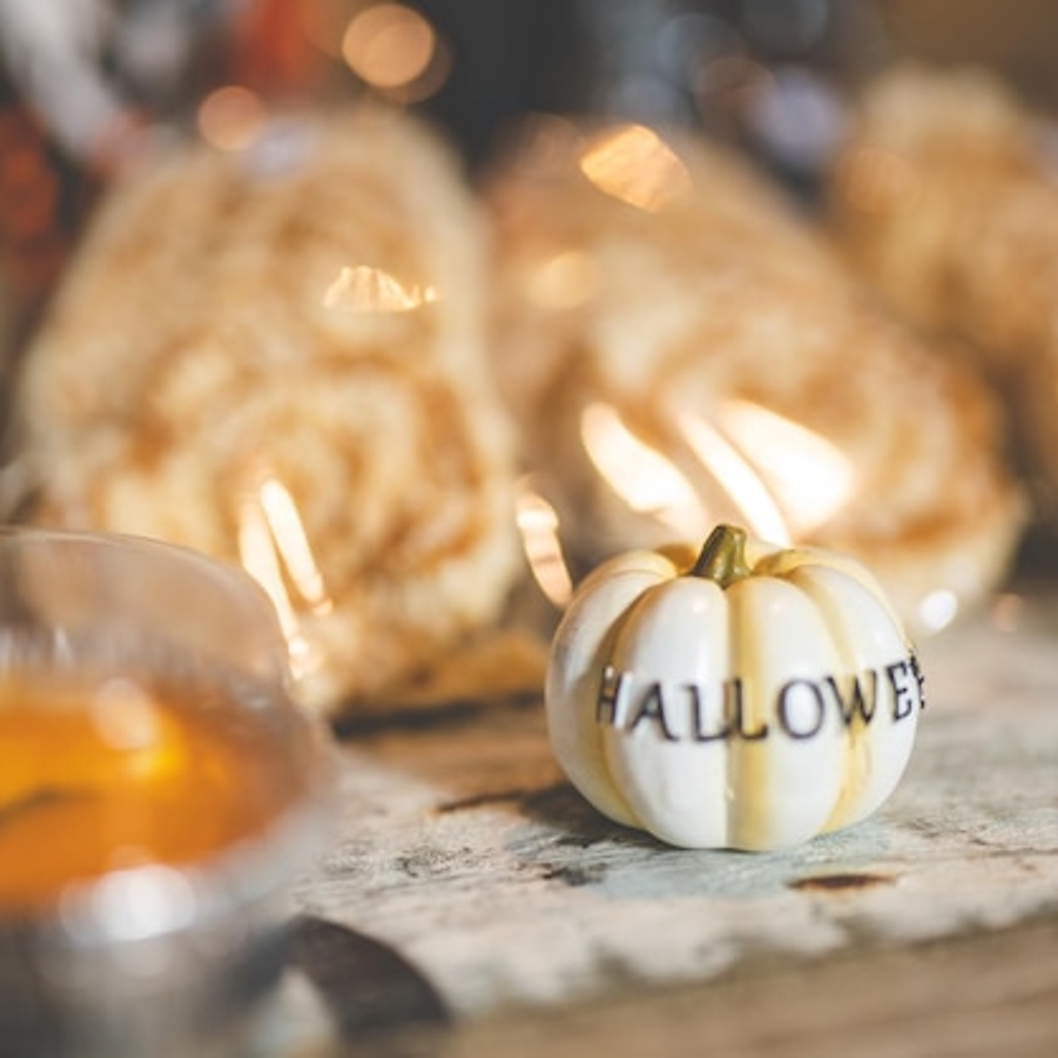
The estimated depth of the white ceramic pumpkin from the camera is 12.4 inches.
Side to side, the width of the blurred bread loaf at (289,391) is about 3.8 inches.
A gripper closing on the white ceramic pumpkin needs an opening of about 2.2 inches.
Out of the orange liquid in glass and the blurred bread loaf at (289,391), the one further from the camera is the blurred bread loaf.
